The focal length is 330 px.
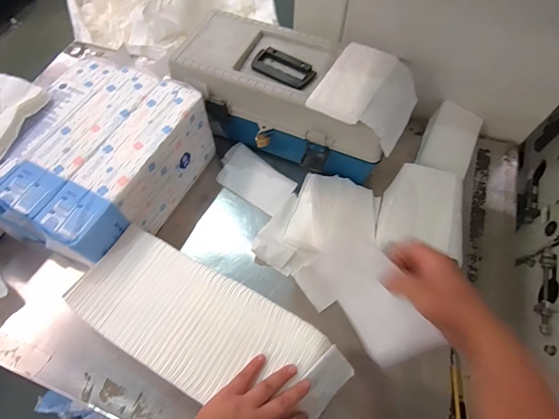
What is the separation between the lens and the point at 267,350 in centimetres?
45.1

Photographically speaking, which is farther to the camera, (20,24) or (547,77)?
(20,24)

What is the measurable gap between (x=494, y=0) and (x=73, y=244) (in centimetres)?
75.1

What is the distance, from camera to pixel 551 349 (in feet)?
1.765

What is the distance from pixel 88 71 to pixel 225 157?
0.964ft

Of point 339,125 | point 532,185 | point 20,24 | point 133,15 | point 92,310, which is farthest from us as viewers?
point 20,24

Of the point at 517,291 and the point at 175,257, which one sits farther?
the point at 517,291

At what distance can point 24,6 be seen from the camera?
2.087 metres

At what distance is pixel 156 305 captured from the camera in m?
0.479

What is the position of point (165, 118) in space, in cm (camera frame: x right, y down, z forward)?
(-19.0, -15.2, 54.8)

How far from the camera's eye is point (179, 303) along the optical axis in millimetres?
482

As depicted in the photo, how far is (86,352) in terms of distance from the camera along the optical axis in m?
0.521

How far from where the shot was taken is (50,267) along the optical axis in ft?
1.955

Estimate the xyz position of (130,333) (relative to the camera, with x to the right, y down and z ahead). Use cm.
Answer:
(-21.0, 17.4, 45.9)

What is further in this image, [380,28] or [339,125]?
[380,28]

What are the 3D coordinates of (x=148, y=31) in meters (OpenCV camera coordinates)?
(-0.505, -0.687, 1.266)

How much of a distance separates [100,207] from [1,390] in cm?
153.6

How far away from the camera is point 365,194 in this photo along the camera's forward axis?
650mm

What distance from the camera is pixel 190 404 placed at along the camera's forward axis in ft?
1.601

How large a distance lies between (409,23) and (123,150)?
1.809 ft

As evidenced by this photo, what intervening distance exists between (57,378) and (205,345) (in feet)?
0.845

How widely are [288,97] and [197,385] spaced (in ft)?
1.452

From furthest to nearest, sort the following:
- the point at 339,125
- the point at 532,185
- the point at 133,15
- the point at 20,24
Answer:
the point at 20,24, the point at 133,15, the point at 532,185, the point at 339,125
